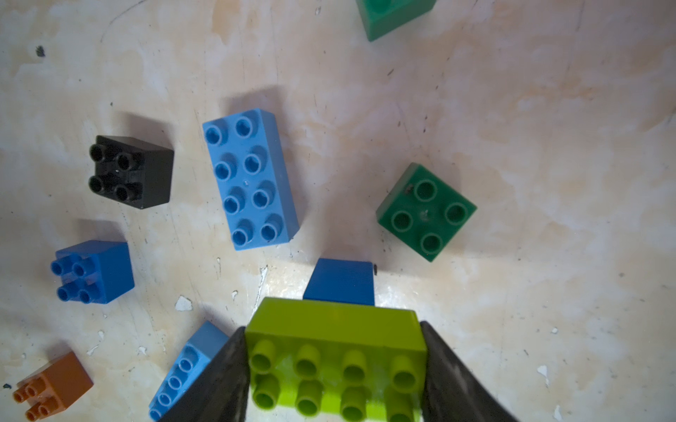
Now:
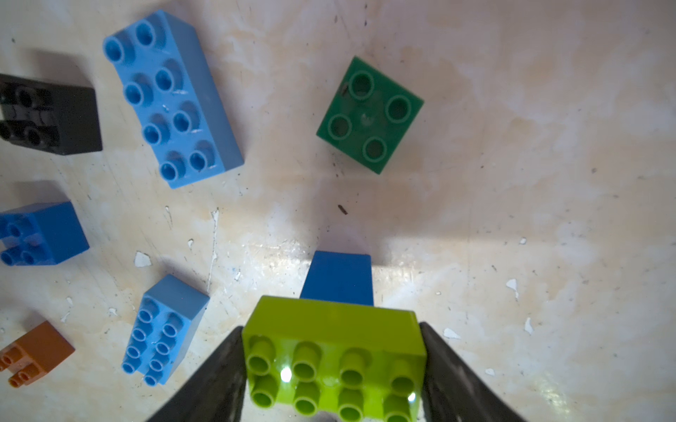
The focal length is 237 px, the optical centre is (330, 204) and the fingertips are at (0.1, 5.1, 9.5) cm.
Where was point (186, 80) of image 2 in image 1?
[268, 164]
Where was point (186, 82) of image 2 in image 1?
[269, 165]
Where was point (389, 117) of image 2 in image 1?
[447, 219]
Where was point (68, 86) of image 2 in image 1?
[156, 150]
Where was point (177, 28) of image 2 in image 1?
[267, 121]
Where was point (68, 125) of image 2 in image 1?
[150, 183]
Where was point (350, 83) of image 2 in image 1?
[416, 187]
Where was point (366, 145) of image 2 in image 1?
[424, 238]
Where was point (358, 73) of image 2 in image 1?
[424, 181]
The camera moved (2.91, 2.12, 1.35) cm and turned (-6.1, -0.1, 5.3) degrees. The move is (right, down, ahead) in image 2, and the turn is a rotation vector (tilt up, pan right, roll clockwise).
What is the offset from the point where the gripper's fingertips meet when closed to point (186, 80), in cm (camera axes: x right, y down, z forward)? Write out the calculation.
Match in image 1: (268, 164)
Lens distortion: small
Without the rotation = (268, 164) rotated by (6.1, 0.1, -5.3) degrees = (262, 144)
Shift in x = 262 - 186 = 76 px
Pixels from centre = 262 - 330 = -68 px
Depth = (focal length * move right - pixels from centre * move ahead) / shift = (237 * 2.91 - (-68) * 1.35) / 76 = (689.67 - (-91.8)) / 76 = 781.47 / 76 = 10.3 cm
Right of the camera: about -6.3 cm
Down from the camera: about -5.0 cm
From the fingertips = (right, down, depth) - fingertips = (-6.3, -5.0, 10.3) - (0.1, 5.1, 9.5) = (-6.4, -10.1, 0.8) cm
Between the fingers? no
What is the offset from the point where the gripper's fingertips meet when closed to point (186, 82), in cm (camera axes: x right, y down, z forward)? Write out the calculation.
Match in image 1: (269, 165)
Lens distortion: small
Without the rotation = (269, 165) rotated by (6.1, 0.1, -5.3) degrees = (263, 145)
Shift in x = 263 - 186 = 77 px
Pixels from centre = 263 - 330 = -67 px
Depth = (focal length * move right - pixels from centre * move ahead) / shift = (237 * 2.91 - (-67) * 1.35) / 77 = (689.67 - (-90.45)) / 77 = 780.12 / 77 = 10.1 cm
Right of the camera: about -6.1 cm
Down from the camera: about -4.9 cm
From the fingertips = (right, down, depth) - fingertips = (-6.1, -4.9, 10.1) - (0.1, 5.1, 9.5) = (-6.2, -10.0, 0.6) cm
Between the fingers? no
